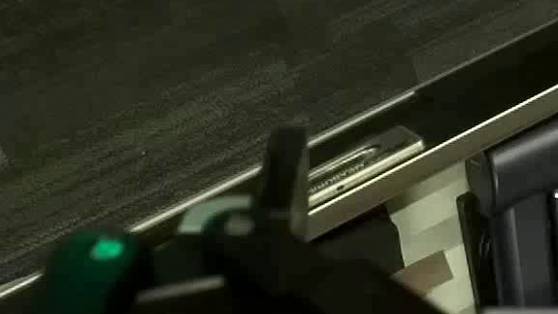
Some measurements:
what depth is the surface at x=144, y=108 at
around 1.38 m

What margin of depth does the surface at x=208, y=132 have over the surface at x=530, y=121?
around 0.89 m

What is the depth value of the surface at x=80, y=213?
around 1.40 m

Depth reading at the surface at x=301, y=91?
around 1.41 m

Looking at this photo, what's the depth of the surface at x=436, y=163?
around 0.52 m

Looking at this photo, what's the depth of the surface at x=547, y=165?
around 0.54 m

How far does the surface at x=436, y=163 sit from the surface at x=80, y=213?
around 1.01 m

